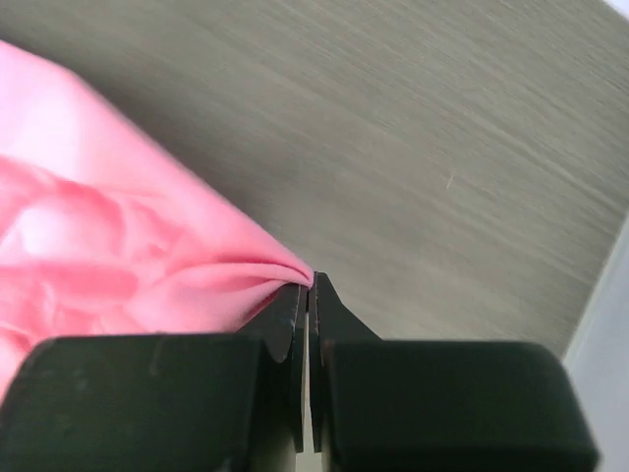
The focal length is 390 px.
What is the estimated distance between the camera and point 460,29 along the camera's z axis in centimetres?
30.8

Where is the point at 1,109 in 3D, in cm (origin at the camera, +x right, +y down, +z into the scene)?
(-15.5, -6.2, 18.8)

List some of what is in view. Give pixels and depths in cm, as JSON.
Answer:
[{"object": "pink t-shirt", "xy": [118, 256], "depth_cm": 19.1}]

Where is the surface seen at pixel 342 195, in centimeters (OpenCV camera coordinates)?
(2.0, -3.1, 29.4)

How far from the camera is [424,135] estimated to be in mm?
306

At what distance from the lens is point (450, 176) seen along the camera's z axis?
313 millimetres

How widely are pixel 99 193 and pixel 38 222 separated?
0.032m

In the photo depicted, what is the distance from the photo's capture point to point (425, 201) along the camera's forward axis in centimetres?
30.9

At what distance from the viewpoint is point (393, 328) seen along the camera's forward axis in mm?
309

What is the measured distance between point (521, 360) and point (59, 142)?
22.0 centimetres

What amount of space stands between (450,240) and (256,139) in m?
0.175

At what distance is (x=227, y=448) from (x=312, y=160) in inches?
10.48

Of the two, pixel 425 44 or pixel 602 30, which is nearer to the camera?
pixel 425 44

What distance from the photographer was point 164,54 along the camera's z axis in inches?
10.25

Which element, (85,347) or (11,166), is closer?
(85,347)

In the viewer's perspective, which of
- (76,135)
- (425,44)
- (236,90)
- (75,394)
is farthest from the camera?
(425,44)

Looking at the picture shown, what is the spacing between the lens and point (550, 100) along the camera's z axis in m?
0.331

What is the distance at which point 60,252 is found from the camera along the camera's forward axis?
189 mm
